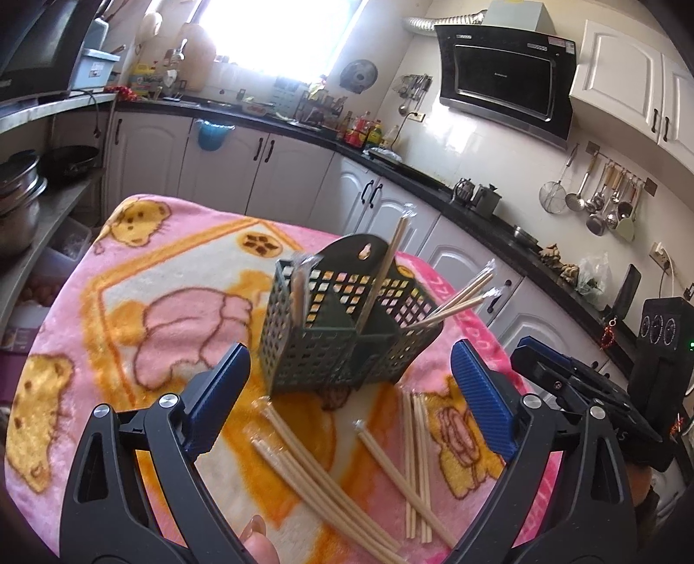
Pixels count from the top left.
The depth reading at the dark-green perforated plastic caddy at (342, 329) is 22.0 centimeters.
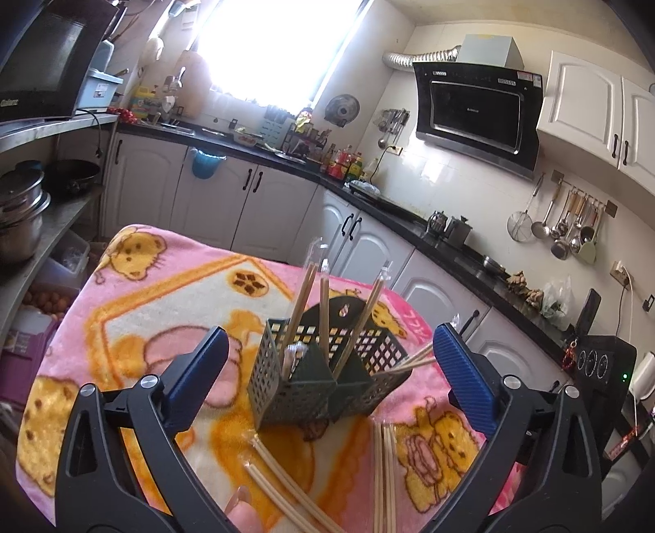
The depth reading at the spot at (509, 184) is 109.9 centimeters.
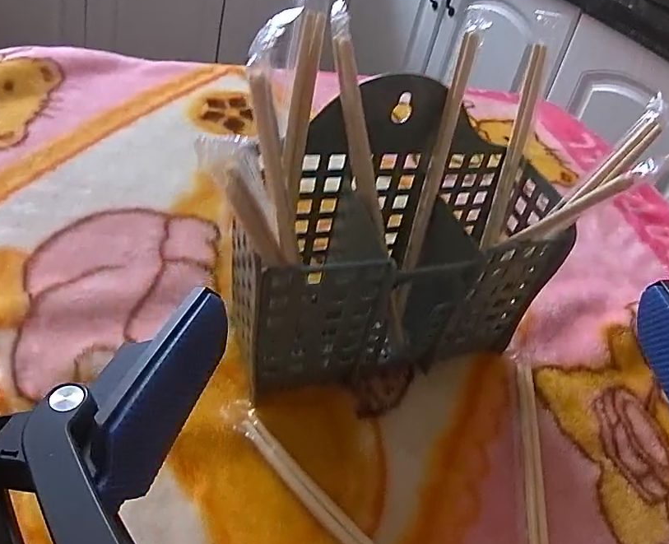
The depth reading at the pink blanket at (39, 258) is 31.3 centimeters.
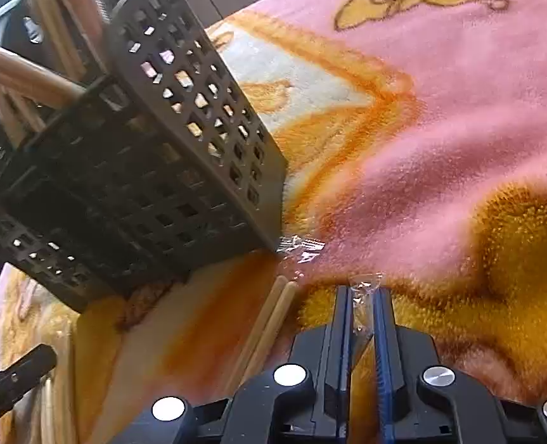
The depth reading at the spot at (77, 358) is 22.0 centimeters.
